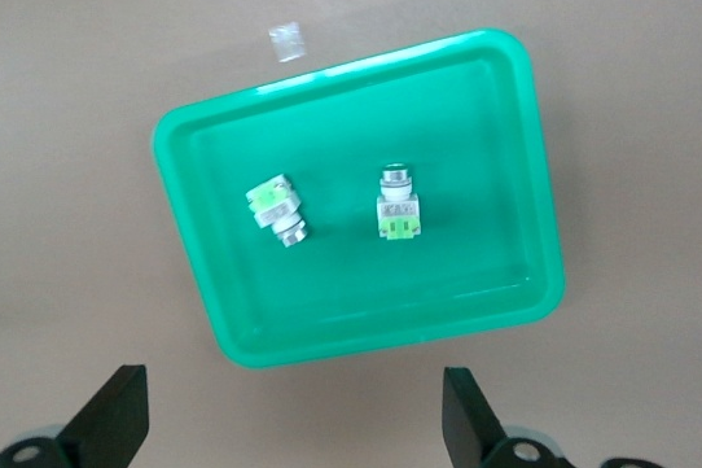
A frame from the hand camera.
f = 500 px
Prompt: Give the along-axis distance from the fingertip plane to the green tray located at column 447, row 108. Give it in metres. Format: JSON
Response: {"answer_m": 0.28}

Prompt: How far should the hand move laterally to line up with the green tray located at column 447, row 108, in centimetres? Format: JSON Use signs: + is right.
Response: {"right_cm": 11}

